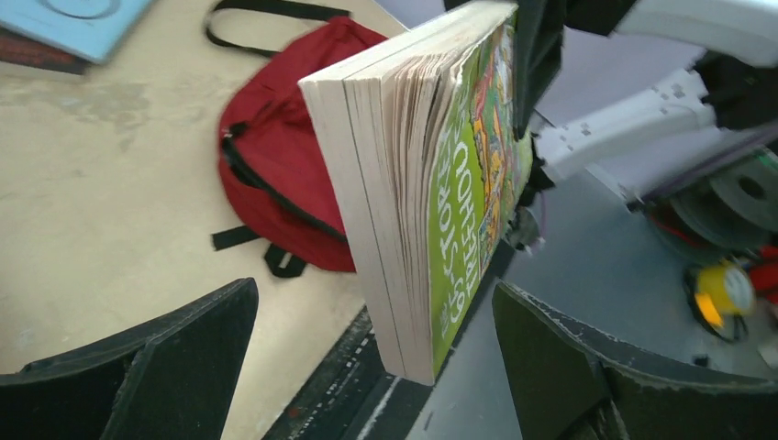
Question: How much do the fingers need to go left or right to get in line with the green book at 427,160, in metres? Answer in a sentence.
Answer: For the fingers to line up with the green book at 427,160, the hand should shift 0.017 metres to the right.

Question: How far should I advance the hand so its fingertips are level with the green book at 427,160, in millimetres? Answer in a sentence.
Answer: The along-axis distance from the fingertips to the green book at 427,160 works out to 12 millimetres.

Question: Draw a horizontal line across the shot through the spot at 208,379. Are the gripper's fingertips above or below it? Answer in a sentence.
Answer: The gripper's fingertips appear above the spot at 208,379 in the shot.

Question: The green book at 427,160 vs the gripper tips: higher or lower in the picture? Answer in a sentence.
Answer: The green book at 427,160 is higher in the picture.

